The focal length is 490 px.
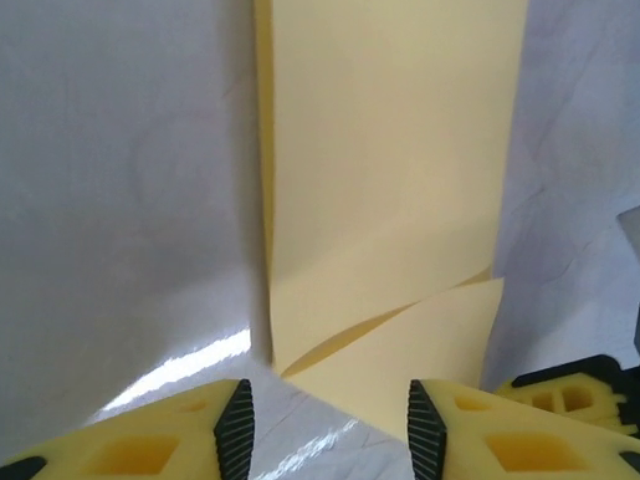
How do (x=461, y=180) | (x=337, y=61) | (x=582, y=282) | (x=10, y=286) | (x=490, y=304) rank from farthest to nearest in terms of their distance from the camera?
1. (x=582, y=282)
2. (x=490, y=304)
3. (x=461, y=180)
4. (x=337, y=61)
5. (x=10, y=286)

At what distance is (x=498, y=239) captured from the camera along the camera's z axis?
18.1 centimetres

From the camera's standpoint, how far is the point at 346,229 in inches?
4.90

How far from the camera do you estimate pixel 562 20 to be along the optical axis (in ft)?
0.585

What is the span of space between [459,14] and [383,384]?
11.1 centimetres

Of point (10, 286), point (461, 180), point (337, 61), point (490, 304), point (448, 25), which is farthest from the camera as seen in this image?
point (490, 304)

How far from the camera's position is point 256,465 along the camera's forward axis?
126mm

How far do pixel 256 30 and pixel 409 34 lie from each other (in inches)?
1.82

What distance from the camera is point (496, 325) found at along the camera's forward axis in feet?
0.639

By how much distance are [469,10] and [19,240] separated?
0.128 meters

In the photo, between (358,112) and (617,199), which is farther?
(617,199)

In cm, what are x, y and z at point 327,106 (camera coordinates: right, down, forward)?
(0.2, -3.1, 11.3)

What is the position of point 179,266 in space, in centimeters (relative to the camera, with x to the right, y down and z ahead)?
(-2.8, 0.5, 9.9)

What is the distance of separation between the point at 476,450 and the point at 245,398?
0.041 meters

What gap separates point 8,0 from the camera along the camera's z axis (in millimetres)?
71

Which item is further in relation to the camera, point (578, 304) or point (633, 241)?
point (578, 304)

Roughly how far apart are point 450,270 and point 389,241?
1.36 inches

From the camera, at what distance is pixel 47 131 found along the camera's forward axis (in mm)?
78

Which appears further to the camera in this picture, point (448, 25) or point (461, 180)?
point (461, 180)

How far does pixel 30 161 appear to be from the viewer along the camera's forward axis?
7.8 centimetres

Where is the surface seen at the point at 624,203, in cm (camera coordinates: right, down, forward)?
(16.8, -2.0, 26.4)

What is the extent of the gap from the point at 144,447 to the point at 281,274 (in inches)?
2.04

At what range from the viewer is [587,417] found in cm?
16.1
